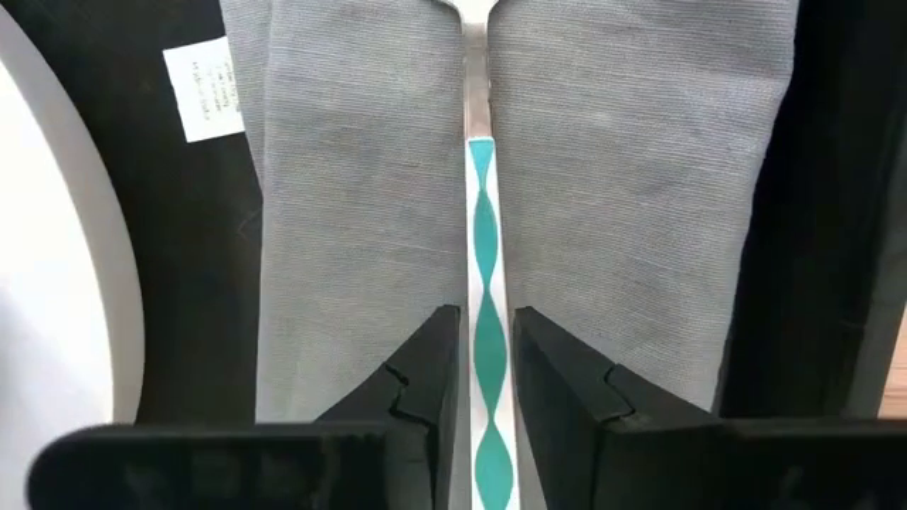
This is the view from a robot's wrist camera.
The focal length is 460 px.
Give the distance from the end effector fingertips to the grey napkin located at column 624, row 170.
Approx. 0.047 meters.

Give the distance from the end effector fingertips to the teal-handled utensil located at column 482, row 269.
Approx. 0.015 meters.

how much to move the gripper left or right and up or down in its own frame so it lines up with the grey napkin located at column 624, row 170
0.029 meters to the right, 0.036 meters up.

